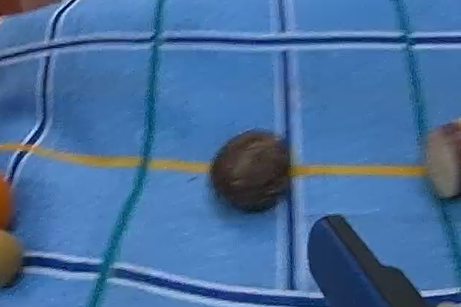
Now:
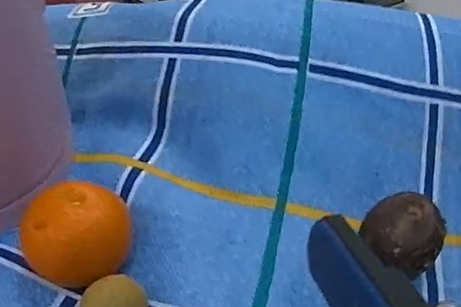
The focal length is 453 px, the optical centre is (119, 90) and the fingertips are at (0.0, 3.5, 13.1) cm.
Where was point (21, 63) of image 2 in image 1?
out of view
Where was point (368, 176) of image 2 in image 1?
[224, 125]
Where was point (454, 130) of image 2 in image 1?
[308, 70]
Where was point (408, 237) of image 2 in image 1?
[249, 169]
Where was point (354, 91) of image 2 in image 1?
[207, 52]
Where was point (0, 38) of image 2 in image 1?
out of view
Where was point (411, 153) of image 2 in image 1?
[265, 97]
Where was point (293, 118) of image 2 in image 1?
[151, 86]
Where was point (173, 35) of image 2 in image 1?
[48, 35]
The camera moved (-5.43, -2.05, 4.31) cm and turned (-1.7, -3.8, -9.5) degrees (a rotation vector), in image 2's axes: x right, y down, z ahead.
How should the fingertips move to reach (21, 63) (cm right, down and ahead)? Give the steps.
In image 1: out of view, so can't triangulate
Estimated depth ≈ 20.3 cm
Right of the camera = (x − centre x) × depth ÷ focal length = (21 − 119) × 20.3 ÷ 453 = -4.4 cm
Down from the camera = (y − centre y) × depth ÷ focal length = (63 − 90) × 20.3 ÷ 453 = -1.2 cm
From the fingertips = (right, down, depth) − fingertips = (-4.4, -1.2, 20.3) − (0.0, 3.5, 13.1) = (-4.4, -4.7, 7.2) cm
Between the fingers? no
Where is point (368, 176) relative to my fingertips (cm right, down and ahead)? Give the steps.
In image 1: (224, 125)
Lens distortion: too large to triangulate
Estimated depth ≈ 20.1 cm
Right of the camera ≈ 12.6 cm
Down from the camera ≈ 4.3 cm
From the fingertips = (right, down, depth) − fingertips = (12.6, 4.3, 20.1) − (0.0, 3.5, 13.1) = (12.6, 0.8, 7.0) cm
Between the fingers? no
